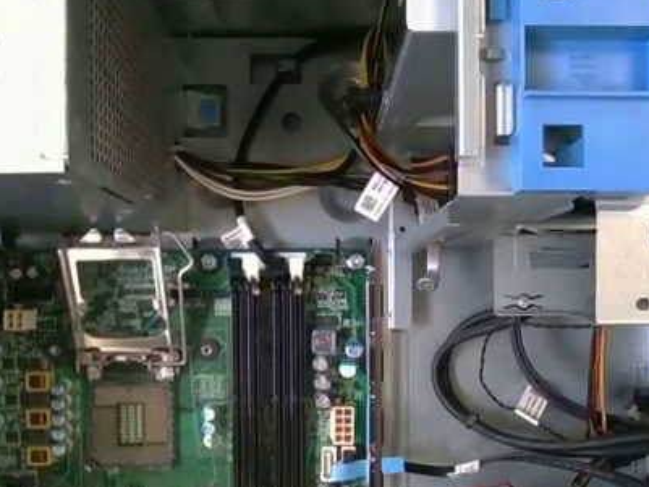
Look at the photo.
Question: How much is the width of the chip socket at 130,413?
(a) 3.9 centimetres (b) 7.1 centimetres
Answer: (a) 3.9 centimetres

